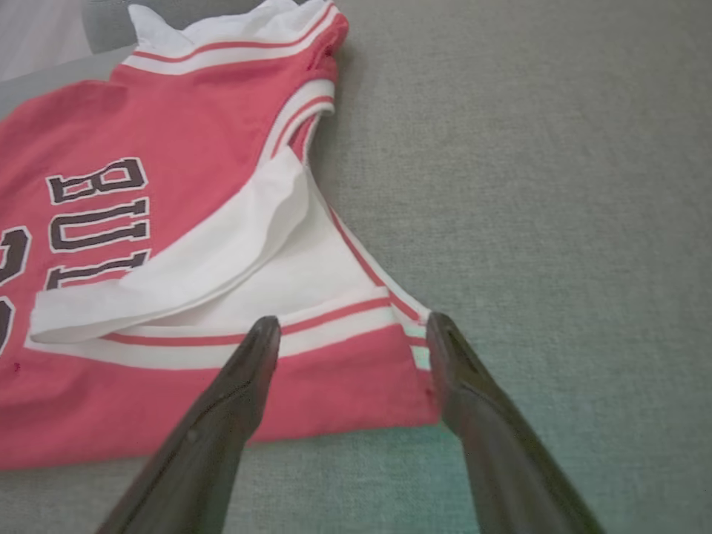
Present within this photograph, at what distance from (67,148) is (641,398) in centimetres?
32.9

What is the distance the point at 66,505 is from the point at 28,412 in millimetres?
44

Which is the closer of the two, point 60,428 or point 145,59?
point 60,428

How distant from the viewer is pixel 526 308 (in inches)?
6.00

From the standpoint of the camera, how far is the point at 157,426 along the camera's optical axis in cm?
14.0

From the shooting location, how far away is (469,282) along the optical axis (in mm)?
160

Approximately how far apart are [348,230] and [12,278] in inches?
7.32

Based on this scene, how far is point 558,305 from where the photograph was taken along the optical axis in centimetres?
15.1

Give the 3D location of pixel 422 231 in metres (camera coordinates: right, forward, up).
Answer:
(0.031, 0.173, 0.016)

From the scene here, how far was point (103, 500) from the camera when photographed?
0.470 ft

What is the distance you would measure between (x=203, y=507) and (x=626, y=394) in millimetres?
149

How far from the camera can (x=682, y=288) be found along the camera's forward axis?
0.15 metres

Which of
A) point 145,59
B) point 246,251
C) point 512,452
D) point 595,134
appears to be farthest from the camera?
point 145,59

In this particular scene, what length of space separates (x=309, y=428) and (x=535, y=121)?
0.606ft

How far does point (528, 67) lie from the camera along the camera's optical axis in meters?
0.21

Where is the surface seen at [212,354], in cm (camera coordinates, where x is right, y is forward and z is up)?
(-5.8, 14.4, -3.6)

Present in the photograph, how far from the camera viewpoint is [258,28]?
0.24 meters

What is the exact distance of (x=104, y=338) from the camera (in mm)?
148

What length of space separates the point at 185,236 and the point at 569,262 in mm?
171

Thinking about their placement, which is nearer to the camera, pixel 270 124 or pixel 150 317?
pixel 150 317

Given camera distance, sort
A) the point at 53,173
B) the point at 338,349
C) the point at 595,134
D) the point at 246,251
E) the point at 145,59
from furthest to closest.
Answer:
the point at 145,59
the point at 53,173
the point at 595,134
the point at 246,251
the point at 338,349

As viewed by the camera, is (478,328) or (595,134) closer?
(478,328)

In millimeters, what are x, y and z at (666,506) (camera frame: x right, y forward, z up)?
(108, 119, -83)
